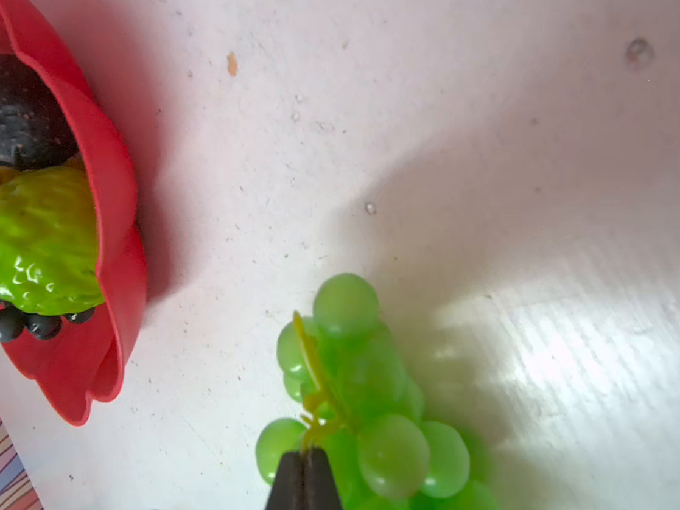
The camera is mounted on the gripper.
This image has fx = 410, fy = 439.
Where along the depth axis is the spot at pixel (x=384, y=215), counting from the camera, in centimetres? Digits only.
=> 13.8
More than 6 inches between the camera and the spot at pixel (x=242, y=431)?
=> Yes.
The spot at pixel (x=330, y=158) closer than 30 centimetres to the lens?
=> Yes.
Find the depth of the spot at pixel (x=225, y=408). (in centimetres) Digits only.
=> 23.3
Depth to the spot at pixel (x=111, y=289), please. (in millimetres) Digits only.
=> 167
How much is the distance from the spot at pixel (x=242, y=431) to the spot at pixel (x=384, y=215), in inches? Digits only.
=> 6.2
